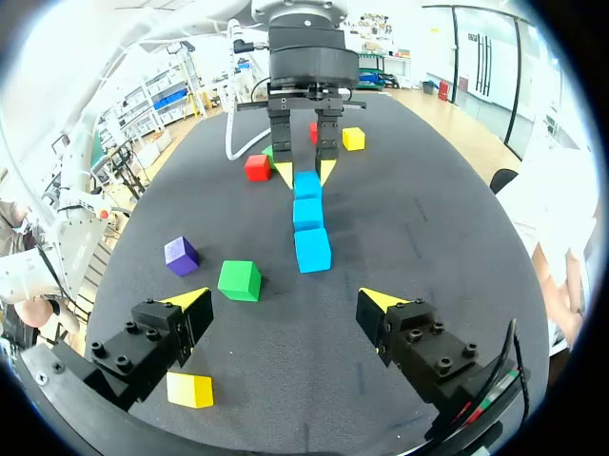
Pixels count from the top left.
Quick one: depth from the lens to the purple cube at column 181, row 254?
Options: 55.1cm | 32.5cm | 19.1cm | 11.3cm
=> 19.1cm
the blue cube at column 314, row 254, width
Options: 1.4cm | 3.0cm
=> 3.0cm
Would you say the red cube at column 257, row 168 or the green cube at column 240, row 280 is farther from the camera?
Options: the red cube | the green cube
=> the red cube
